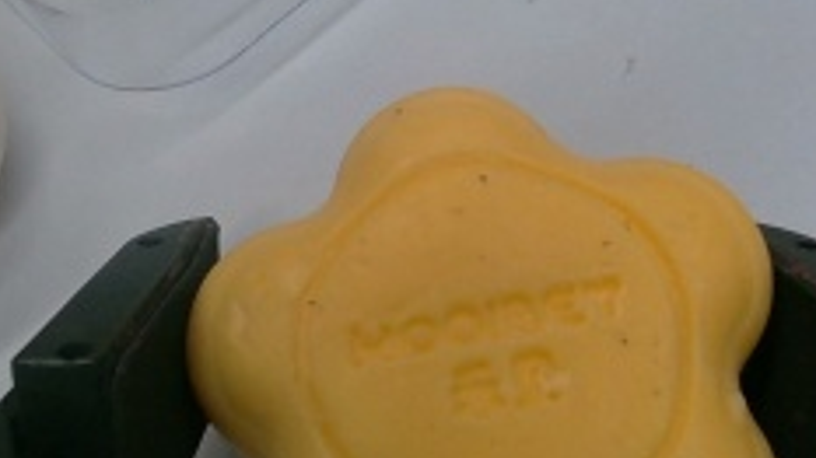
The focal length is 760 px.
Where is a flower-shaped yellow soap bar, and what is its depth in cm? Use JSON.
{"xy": [471, 340], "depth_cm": 7.4}
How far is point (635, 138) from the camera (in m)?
0.12
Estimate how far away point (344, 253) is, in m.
0.08
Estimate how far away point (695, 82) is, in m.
0.12
